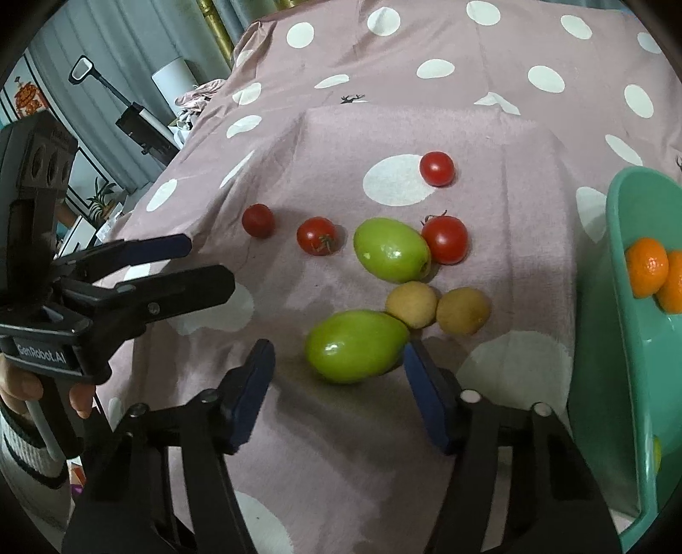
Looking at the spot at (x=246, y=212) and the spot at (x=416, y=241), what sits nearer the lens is the spot at (x=416, y=241).
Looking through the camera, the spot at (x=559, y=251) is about 10.6 cm away.
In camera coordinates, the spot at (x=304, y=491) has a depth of 9.5 cm.
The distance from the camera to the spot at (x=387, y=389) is 12.0 cm.
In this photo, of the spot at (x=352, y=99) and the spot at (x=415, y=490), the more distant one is the spot at (x=352, y=99).
